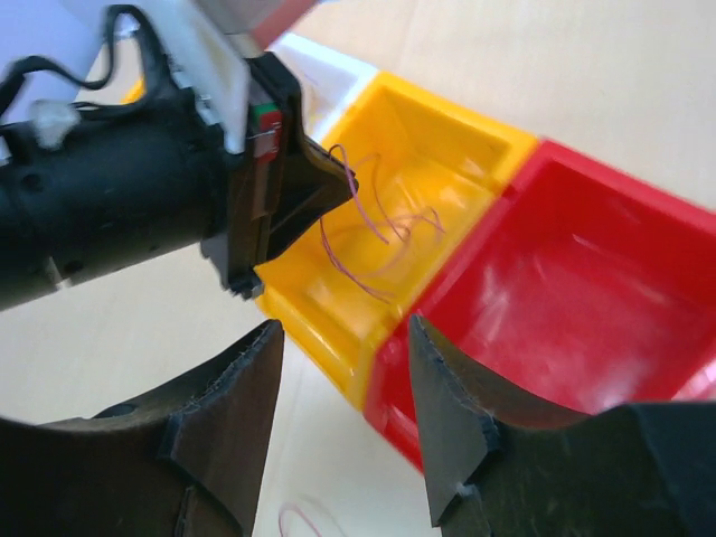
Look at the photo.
**Question:** Right or left: which way to slide the gripper toward the yellow bin seen at column 426, row 156?
**Answer:** Right.

**Question:** Would moving the gripper 40 cm in its pointing direction leave it still before the yellow bin seen at column 426, row 156? (yes/no)
**Answer:** No.

